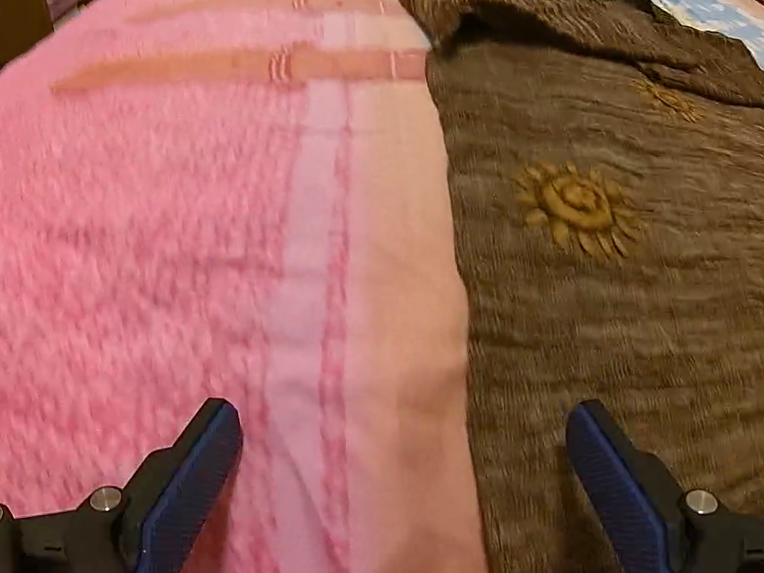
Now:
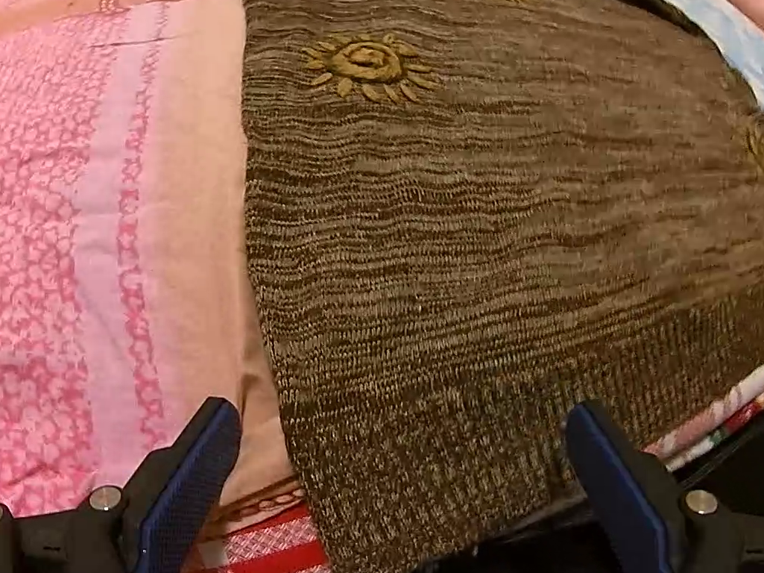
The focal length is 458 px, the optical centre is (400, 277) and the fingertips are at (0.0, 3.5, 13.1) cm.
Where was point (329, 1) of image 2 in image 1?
[524, 112]
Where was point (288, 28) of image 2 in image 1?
[491, 144]
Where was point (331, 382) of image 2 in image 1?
[545, 561]
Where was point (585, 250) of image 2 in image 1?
[757, 424]
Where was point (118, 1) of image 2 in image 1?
[291, 71]
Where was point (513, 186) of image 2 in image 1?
[707, 356]
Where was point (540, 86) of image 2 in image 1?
[726, 235]
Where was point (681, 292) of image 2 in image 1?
out of view
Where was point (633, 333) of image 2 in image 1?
out of view
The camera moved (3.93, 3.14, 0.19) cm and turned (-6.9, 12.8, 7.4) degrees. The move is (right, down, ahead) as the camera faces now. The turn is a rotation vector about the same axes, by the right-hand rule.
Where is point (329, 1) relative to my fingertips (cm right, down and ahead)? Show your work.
In image 1: (524, 112)
Lens distortion: too large to triangulate
Depth by eye ≈ 20.5 cm
Right of the camera ≈ -3.7 cm
Down from the camera ≈ -14.3 cm
From the fingertips = (right, down, depth) - fingertips = (-3.7, -14.3, 20.5) - (0.0, 3.5, 13.1) = (-3.7, -17.8, 7.4) cm
Between the fingers? no
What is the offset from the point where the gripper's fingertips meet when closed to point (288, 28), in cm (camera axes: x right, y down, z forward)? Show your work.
In image 1: (491, 144)
Lens distortion: too large to triangulate
Depth by eye ≈ 18.1 cm
Right of the camera ≈ -5.1 cm
Down from the camera ≈ -11.2 cm
From the fingertips = (right, down, depth) - fingertips = (-5.1, -11.2, 18.1) - (0.0, 3.5, 13.1) = (-5.1, -14.7, 5.0) cm
Between the fingers? no
